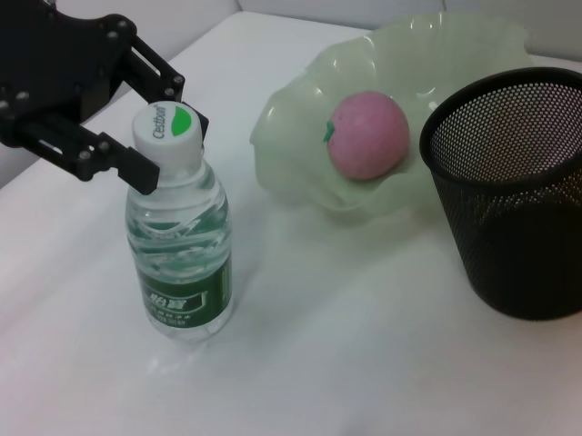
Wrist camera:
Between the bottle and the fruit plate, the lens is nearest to the bottle.
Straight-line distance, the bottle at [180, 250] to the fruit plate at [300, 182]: 5 inches.
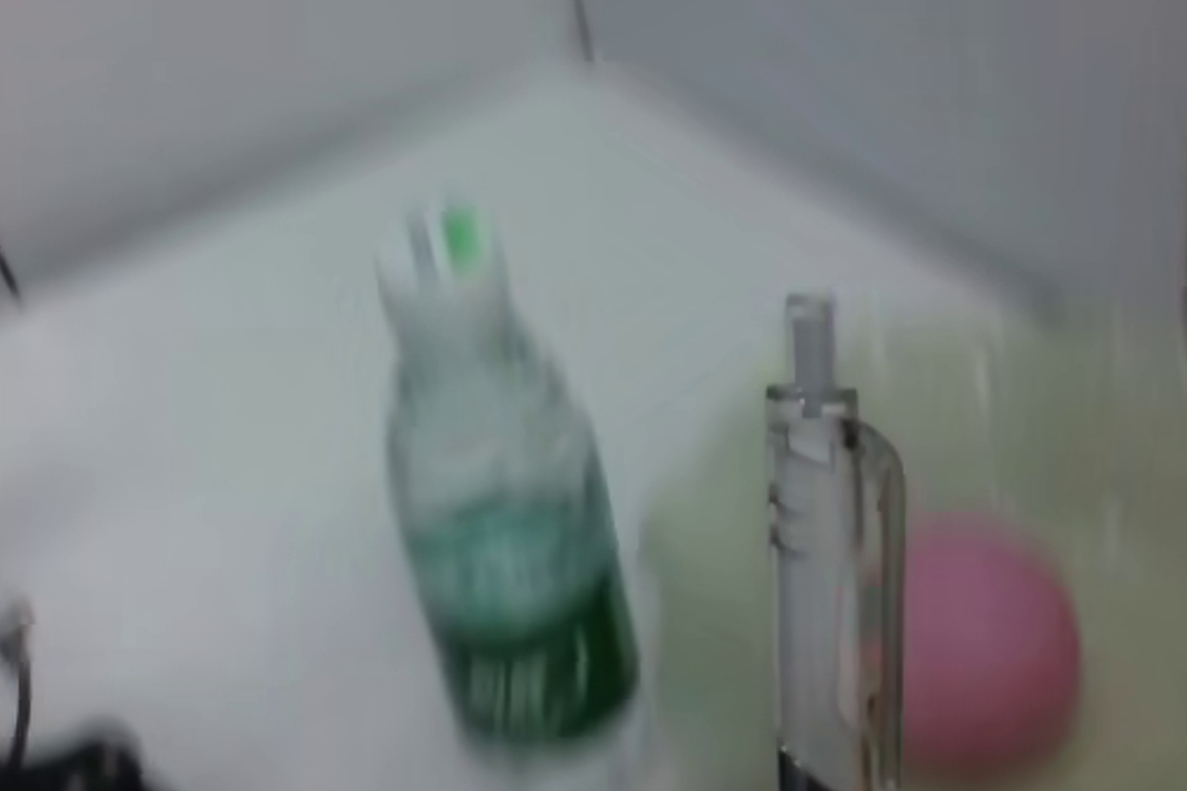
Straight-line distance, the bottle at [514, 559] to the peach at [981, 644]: 5 inches.
